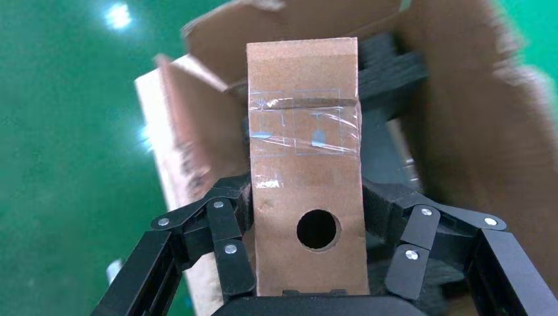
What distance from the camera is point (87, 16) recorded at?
0.545m

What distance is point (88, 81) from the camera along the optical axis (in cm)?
54.7

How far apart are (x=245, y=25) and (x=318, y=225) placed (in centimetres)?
25.4

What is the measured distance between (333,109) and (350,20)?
252 millimetres

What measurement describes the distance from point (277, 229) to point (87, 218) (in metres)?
0.561

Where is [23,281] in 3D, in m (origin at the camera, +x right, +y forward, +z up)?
(-0.526, 0.583, -0.246)

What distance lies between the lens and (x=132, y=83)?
526 mm

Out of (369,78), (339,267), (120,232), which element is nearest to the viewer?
(339,267)

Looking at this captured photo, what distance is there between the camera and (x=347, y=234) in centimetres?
13.5

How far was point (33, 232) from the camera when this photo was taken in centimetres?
57.7

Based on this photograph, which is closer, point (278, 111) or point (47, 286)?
point (278, 111)

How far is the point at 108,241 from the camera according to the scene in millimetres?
543

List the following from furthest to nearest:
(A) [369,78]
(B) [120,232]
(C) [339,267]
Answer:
(B) [120,232] > (A) [369,78] > (C) [339,267]

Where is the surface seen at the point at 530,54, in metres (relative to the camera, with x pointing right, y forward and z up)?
(0.340, 0.384, 0.145)

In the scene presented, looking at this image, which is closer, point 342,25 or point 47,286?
point 342,25

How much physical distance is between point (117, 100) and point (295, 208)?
52.2 cm

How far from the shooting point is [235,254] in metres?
0.093

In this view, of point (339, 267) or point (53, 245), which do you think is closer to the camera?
point (339, 267)

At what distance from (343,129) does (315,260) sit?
64mm

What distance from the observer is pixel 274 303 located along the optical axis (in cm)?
7.1

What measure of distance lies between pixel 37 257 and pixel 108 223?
18.4 centimetres

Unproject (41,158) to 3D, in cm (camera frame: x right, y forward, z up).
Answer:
(-48.1, 57.1, 0.6)

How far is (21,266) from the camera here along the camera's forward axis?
58.3cm
